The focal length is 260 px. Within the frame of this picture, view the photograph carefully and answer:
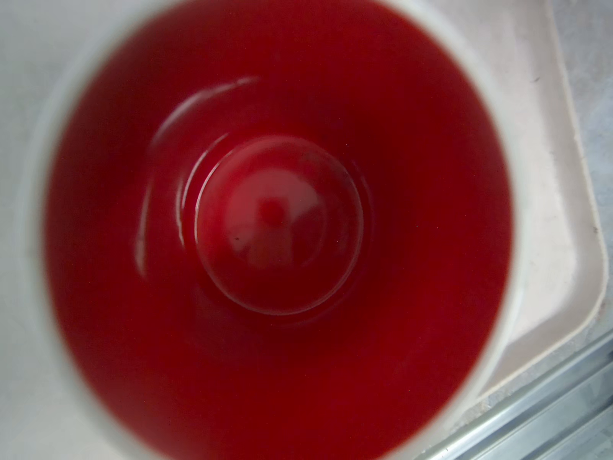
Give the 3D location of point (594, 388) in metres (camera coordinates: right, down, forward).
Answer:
(0.198, 0.102, 0.180)

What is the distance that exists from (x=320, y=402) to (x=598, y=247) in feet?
0.628

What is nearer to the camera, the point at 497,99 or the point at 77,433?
the point at 77,433

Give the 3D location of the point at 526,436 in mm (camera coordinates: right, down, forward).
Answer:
(146, 128, 172)

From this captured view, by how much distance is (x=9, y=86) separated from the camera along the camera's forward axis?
3.91 inches

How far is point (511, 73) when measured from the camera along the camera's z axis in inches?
5.58

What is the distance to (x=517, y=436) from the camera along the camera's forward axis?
170mm

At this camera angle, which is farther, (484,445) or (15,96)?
(484,445)

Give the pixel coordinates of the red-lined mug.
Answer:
(276, 227)

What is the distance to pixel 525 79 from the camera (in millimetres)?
144

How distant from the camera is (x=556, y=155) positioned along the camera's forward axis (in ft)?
0.492

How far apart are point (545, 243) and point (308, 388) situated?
169 mm

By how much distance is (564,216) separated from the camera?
0.513 ft

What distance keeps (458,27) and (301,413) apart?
0.173 meters

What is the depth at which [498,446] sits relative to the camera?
6.62 inches

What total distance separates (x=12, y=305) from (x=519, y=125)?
0.258 metres

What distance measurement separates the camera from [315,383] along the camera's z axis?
6.8cm

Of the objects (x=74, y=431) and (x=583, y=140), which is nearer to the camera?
(x=74, y=431)
